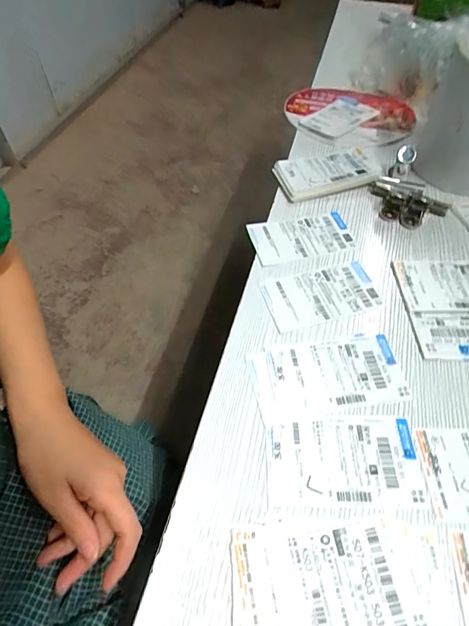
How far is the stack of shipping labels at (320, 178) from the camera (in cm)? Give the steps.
Endpoints: (278, 183), (380, 166)
Physical span ≈ 15.4 cm
Span in the image = √((380 − 278)² + (183 − 166)²) = 103 px
Focal length ≈ 380 px
Depth = focal length × physical span / span in the image = 380 × 15.4 / 103 = 56.8 cm
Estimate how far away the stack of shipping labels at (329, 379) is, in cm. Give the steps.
Endpoints: (253, 391), (398, 365)
Physical span ≈ 14.6 cm
Span in the image = √((398 − 253)² + (391 − 365)²) = 147 px
Depth = focal length × physical span / span in the image = 380 × 14.6 / 147 = 37.7 cm
